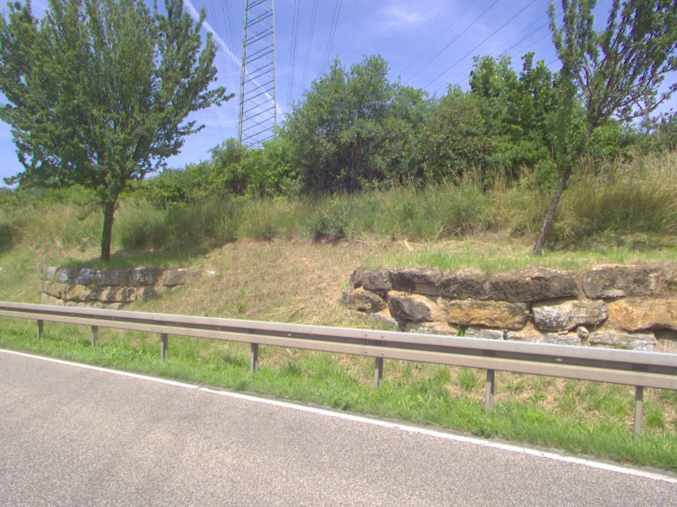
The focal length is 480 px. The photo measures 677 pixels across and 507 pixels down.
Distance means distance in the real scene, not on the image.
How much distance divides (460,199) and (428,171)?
205cm

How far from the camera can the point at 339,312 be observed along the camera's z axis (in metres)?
9.13

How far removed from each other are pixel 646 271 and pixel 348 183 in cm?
906

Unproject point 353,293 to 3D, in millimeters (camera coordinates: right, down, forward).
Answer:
(290, 725, 9013)

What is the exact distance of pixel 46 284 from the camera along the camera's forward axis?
1455 centimetres

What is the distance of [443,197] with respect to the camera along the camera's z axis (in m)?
11.6

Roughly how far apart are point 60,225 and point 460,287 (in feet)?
59.6

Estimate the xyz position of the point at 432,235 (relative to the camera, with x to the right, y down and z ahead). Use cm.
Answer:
(206, -38, 1063)

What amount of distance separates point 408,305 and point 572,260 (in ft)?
8.24

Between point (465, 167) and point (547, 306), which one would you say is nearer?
point (547, 306)

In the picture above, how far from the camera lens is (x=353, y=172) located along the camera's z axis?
1362cm

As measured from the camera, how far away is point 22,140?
11608 millimetres

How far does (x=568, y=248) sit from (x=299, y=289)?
5.32 m

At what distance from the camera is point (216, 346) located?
9.23 m

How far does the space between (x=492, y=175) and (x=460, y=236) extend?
1.98 m

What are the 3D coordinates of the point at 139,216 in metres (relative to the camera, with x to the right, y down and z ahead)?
(-7.12, -1.28, 17.42)

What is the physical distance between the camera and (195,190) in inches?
697

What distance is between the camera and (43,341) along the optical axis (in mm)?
9166

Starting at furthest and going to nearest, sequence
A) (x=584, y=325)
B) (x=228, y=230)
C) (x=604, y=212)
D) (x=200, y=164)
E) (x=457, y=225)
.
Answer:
1. (x=200, y=164)
2. (x=228, y=230)
3. (x=457, y=225)
4. (x=604, y=212)
5. (x=584, y=325)

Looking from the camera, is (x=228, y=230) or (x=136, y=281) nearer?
(x=136, y=281)

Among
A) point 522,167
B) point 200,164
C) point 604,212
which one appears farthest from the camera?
point 200,164

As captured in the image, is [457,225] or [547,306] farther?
[457,225]

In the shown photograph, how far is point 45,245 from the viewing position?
64.1ft
